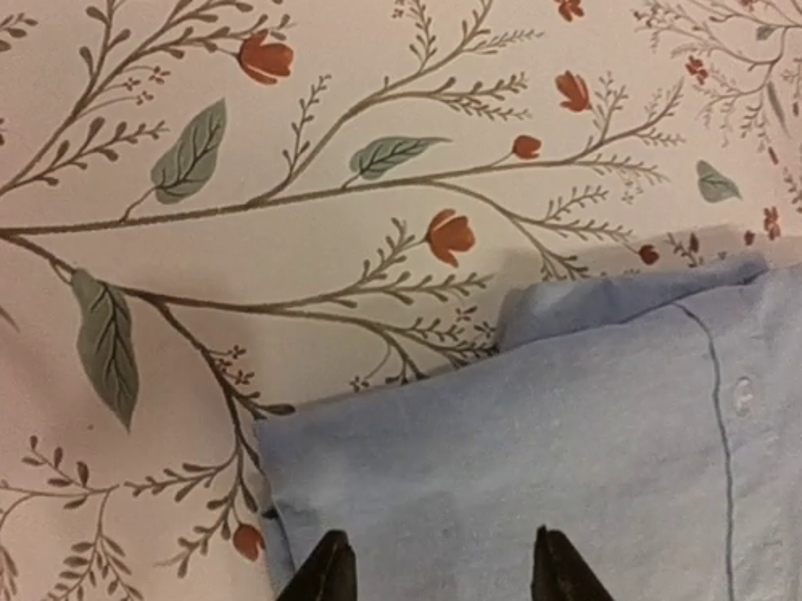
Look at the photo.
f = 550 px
The buttons at pixel x=743, y=395, relative to the gripper: left side or right side? Answer: right
remaining gripper advance to the buttons at pixel x=743, y=395 (millimeters)? Just the number. Answer: 66
